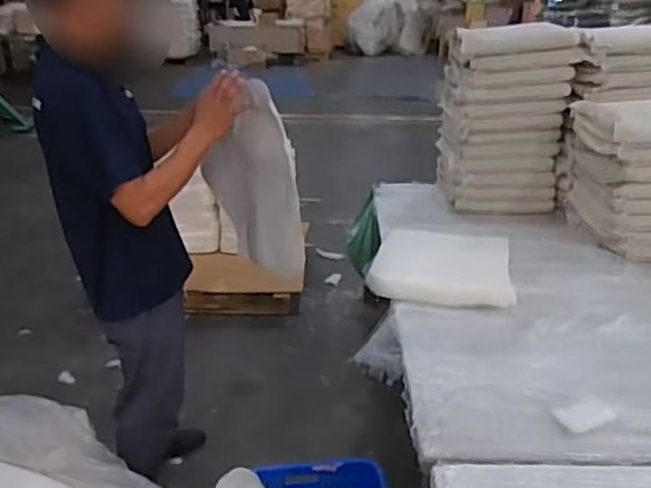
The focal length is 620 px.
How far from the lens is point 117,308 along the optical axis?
1571 mm

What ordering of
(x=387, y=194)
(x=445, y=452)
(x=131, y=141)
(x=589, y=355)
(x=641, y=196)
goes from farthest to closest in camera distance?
(x=387, y=194)
(x=641, y=196)
(x=589, y=355)
(x=131, y=141)
(x=445, y=452)

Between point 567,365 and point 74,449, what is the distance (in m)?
1.288

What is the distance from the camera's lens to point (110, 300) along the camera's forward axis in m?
1.565

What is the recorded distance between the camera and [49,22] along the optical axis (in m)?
1.512

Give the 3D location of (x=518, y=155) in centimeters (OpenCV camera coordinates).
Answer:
(79.2, -35.7, 261.8)

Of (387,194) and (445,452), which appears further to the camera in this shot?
(387,194)

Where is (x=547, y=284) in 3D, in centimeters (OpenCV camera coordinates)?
(73.2, 14.0, 205.7)

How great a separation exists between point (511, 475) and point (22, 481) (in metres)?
1.108

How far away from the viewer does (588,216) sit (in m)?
2.448

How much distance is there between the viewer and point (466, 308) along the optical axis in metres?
1.930

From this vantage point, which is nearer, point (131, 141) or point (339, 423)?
point (131, 141)

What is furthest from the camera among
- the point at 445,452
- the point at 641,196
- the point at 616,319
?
the point at 641,196

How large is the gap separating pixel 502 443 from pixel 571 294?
826 millimetres

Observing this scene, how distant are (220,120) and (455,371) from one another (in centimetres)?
84.2

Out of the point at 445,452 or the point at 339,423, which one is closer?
the point at 445,452

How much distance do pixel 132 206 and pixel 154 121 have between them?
1.291 ft

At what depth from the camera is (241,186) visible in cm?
176.8

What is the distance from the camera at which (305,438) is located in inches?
92.28

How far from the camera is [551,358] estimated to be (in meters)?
1.645

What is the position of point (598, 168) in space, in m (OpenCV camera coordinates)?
(1.037, -0.279, 2.420)

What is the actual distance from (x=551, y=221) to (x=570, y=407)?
1376 millimetres

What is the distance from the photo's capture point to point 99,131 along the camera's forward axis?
1.364 m
